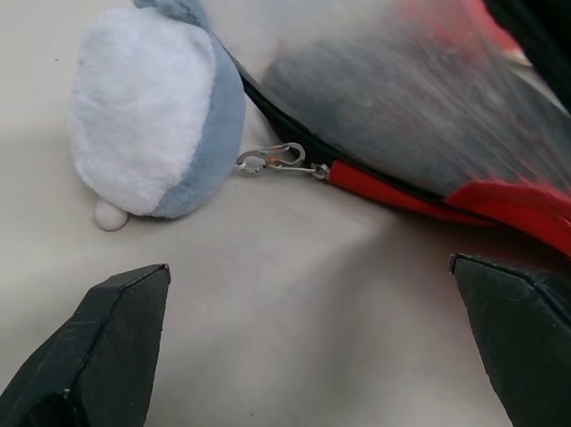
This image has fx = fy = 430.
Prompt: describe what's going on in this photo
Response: a small plush toy lies on a pale surface, next to a bag with clear plastic, black edging and red trim. a metal clasp sits at the end of the red part. two dark gripper fingers reach in from the bottom corners.

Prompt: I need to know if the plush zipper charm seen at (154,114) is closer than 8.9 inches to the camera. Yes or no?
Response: yes

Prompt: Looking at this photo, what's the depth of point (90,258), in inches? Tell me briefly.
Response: Point (90,258) sits 6.2 inches from the camera.

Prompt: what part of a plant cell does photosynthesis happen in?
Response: the chloroplast

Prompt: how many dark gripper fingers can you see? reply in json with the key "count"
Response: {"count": 2}

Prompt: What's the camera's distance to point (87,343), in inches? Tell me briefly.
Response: Measured from the camera, point (87,343) is 2.5 inches away.

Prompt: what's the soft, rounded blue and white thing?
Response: a small plush toy

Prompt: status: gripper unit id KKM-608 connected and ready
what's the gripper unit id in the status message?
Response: KKM-608

